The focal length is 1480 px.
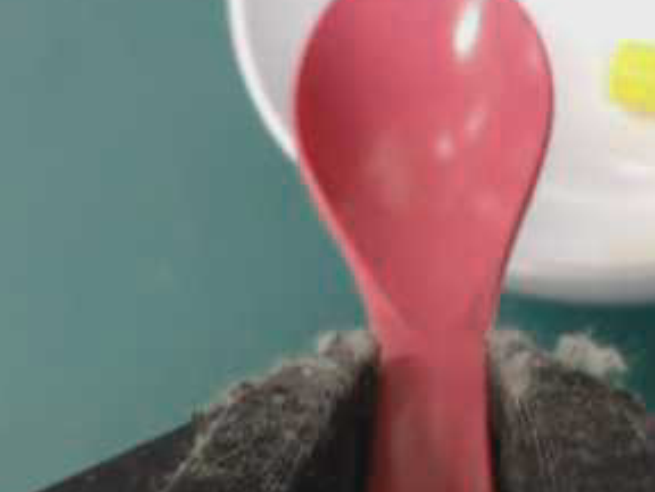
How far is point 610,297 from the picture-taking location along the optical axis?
0.26m

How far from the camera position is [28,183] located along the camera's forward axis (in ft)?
1.21

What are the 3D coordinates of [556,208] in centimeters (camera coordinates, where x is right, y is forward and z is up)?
(4.7, 30.4, 0.8)

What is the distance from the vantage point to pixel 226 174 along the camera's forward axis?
0.35 metres

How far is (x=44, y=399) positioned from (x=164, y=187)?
5.8cm

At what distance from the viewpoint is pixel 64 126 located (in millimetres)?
375

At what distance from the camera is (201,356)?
12.96 inches

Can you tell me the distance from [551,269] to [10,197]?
0.17 meters

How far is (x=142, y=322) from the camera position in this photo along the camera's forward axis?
33.8 centimetres

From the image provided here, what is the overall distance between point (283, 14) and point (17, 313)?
0.10 metres

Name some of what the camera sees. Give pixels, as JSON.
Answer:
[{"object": "spoon", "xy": [426, 135]}]

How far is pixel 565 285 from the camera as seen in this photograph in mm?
253

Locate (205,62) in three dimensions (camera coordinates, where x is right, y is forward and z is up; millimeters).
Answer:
(-30, 373, 45)

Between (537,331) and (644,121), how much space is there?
0.05 m

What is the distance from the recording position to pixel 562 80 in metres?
0.33
